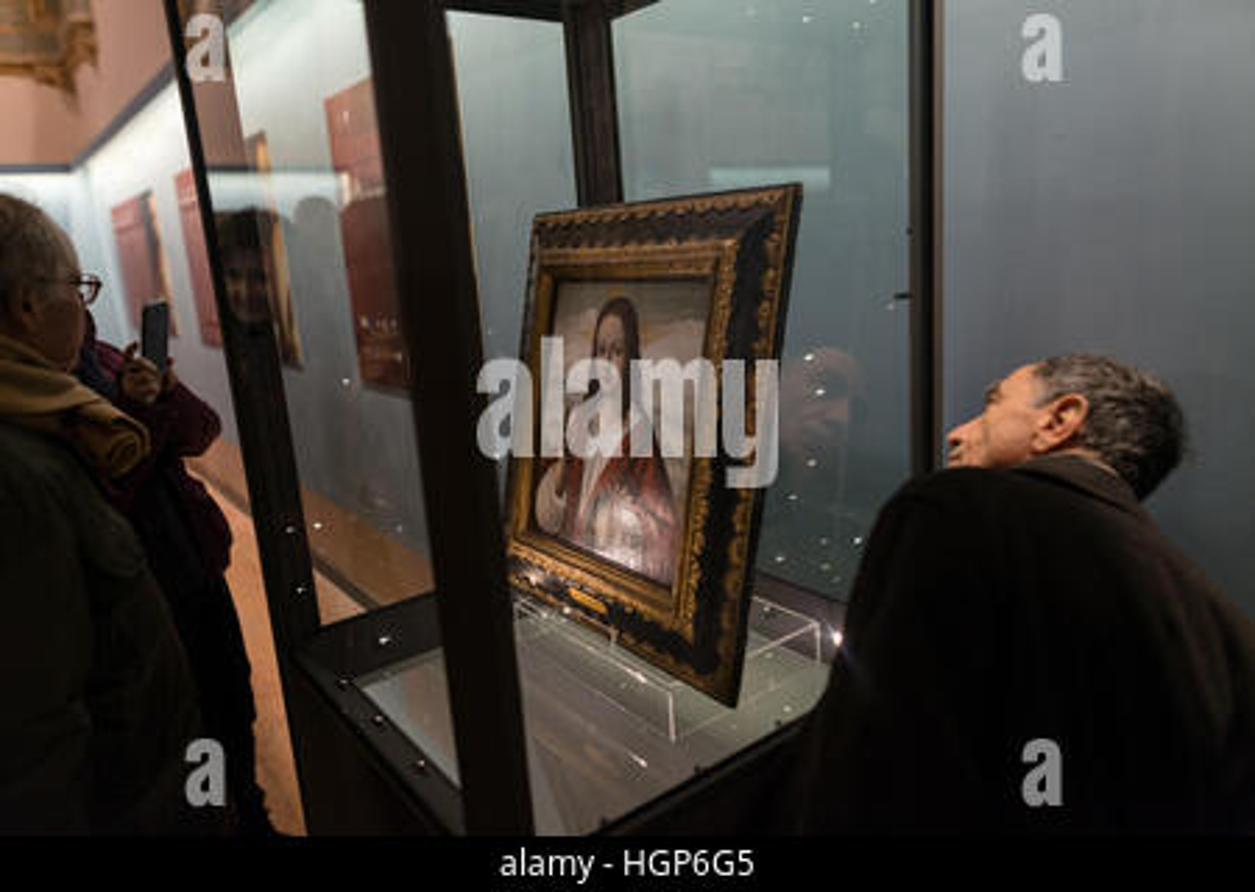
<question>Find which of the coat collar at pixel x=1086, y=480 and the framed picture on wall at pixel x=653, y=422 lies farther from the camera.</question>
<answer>The more distant is the framed picture on wall.</answer>
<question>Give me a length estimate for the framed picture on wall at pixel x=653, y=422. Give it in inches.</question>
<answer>Around 28.6 inches, longest side.</answer>
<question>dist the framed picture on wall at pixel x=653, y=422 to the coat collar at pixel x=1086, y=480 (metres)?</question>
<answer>Around 0.665 metres, point to point.</answer>
